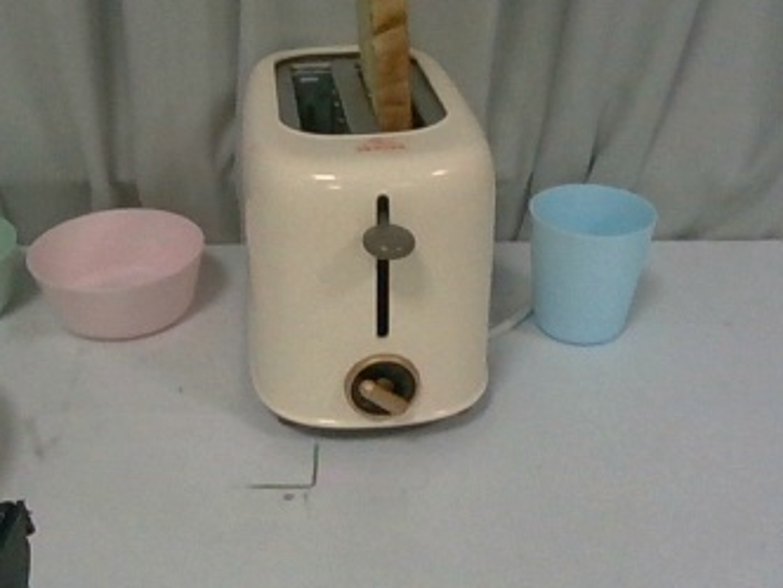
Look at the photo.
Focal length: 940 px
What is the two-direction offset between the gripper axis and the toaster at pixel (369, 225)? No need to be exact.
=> right 1 in, down 5 in
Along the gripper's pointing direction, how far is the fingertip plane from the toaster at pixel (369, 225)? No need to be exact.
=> 13 in
